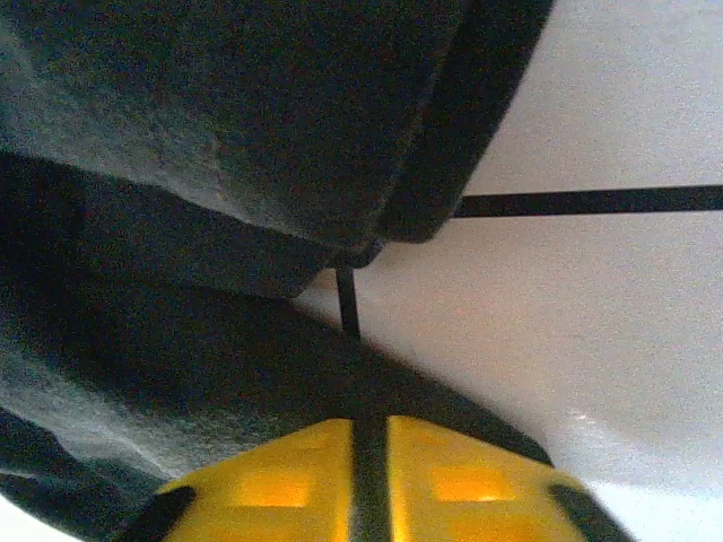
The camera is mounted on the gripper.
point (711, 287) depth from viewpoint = 0.07 m
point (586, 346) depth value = 0.08 m
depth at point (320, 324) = 0.10 m
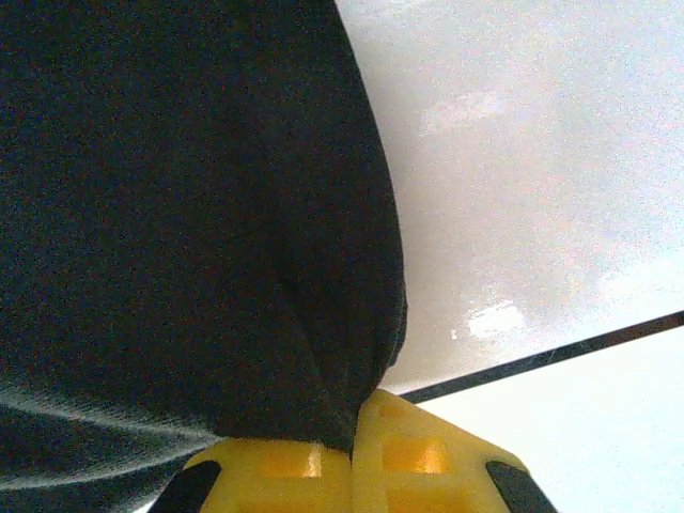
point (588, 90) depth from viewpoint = 0.08 m
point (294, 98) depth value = 0.08 m
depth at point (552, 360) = 0.10 m
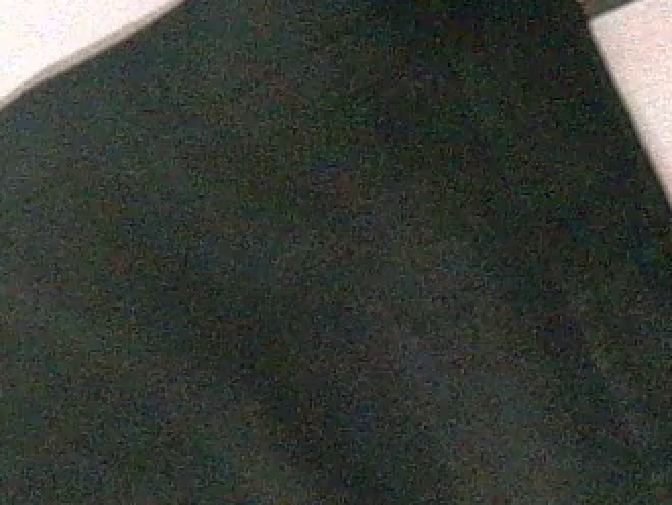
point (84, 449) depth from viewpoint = 0.19 m
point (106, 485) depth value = 0.19 m
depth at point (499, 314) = 0.15 m
